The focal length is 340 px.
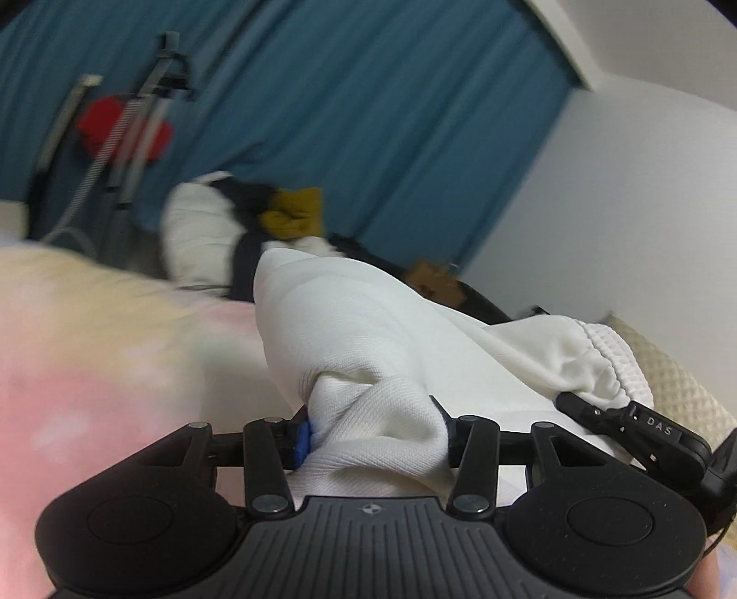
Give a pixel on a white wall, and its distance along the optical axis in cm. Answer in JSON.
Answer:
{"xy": [621, 207], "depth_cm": 144.9}

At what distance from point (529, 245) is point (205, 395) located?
197.6 cm

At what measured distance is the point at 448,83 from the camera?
1.499 m

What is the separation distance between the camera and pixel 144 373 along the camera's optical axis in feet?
1.226

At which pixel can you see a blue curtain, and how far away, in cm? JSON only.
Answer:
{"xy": [368, 115], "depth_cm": 146.2}

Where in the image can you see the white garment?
(368, 332)

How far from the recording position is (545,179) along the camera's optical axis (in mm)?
1874

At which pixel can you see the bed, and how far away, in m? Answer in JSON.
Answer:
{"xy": [115, 332], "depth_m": 0.383}

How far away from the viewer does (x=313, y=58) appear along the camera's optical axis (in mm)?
1199

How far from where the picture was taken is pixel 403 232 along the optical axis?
190.7cm

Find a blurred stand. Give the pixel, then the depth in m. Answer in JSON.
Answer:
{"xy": [142, 120], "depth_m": 0.949}

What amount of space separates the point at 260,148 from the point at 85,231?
2.896 feet

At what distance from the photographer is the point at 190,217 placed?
102.0 centimetres

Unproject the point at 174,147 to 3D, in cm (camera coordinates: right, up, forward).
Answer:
(-84.0, 74.5, 116.9)

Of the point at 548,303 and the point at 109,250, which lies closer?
the point at 109,250

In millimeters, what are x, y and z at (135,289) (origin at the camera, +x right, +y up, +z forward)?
(-390, 55, 475)

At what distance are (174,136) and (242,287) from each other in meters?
0.817

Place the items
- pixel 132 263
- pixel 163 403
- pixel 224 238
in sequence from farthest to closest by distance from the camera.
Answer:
pixel 132 263 → pixel 224 238 → pixel 163 403

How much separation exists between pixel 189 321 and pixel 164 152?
1147 mm

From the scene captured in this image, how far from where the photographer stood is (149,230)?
1.193 m

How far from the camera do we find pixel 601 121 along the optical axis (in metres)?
1.564

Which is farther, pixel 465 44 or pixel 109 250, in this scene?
pixel 465 44
